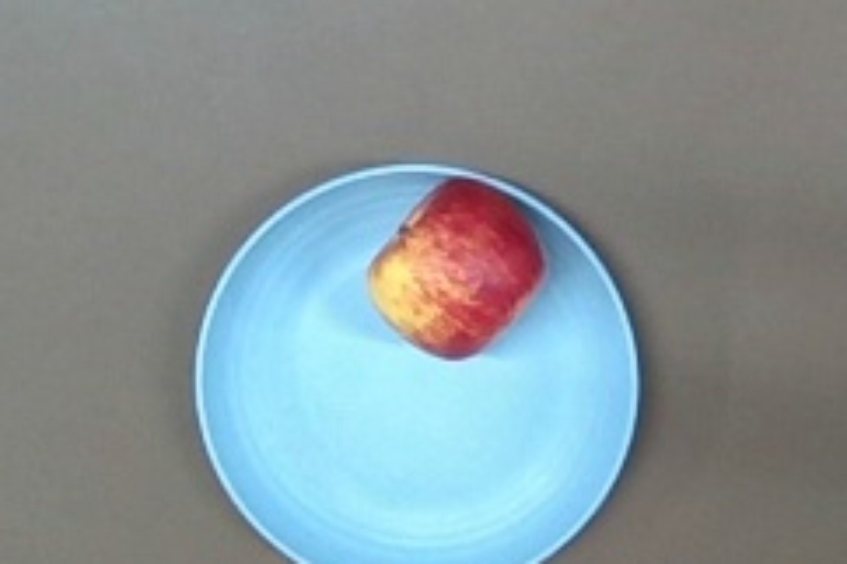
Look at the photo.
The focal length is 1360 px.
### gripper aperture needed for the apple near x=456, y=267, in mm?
Roughly 72 millimeters

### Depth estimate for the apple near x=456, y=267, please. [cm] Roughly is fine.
Roughly 55 centimeters

